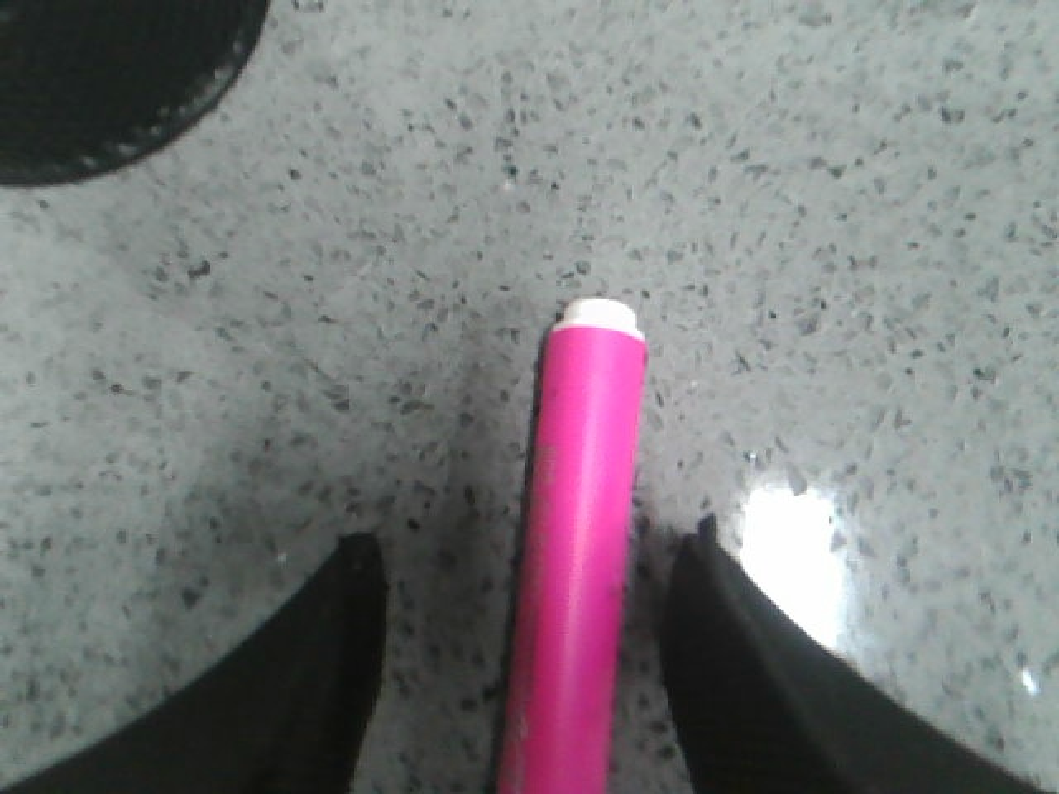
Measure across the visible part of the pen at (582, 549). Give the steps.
True size ≈ 1.6 cm
Opposite edges: (525, 544), (627, 554)
Size in the image = sqrt((627 - 525)^2 + (554 - 544)^2) = 102 px
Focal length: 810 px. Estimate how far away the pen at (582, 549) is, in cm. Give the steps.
Depth = focal length * true size / size in the image = 810 * 1.6 / 102 = 12.7 cm
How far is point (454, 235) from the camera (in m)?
0.148
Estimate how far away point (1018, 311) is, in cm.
13.8
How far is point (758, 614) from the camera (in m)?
0.092
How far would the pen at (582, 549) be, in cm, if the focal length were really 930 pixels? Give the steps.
Depth = focal length * true size / size in the image = 930 * 1.6 / 102 = 14.6 cm
